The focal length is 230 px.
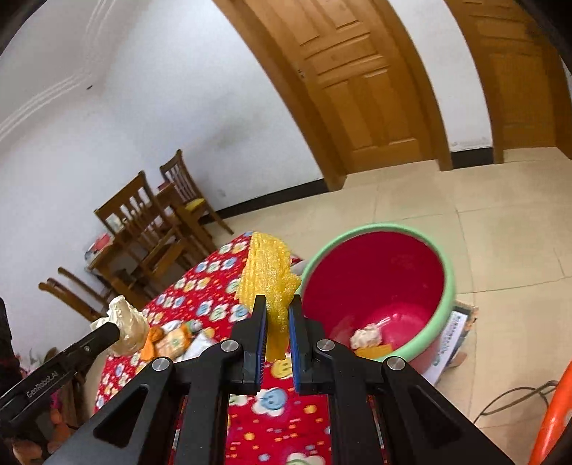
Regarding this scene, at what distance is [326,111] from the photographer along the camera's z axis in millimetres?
1548

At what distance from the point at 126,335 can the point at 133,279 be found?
151.9 cm

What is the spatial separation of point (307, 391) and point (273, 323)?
4.9 centimetres

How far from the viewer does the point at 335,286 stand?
40.7 cm

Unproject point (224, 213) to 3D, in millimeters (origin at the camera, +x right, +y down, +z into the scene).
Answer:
(-696, -222, 2480)

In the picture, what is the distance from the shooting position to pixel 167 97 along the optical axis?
1.65m

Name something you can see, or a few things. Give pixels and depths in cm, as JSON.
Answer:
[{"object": "round bucket", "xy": [447, 286], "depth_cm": 20.6}]

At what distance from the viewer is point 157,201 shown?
127.1cm

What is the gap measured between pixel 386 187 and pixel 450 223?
0.59 m

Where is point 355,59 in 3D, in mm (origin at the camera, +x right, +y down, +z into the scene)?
(485, -1204, 1170)

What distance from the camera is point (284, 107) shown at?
1.43 m

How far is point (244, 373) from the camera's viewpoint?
6.6cm

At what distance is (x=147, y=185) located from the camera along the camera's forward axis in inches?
47.13

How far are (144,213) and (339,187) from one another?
1.41 m

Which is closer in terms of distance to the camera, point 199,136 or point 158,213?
point 158,213

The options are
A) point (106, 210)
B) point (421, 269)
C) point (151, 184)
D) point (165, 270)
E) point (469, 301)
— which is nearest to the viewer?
point (421, 269)

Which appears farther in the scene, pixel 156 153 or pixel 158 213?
pixel 156 153

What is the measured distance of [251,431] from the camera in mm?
161
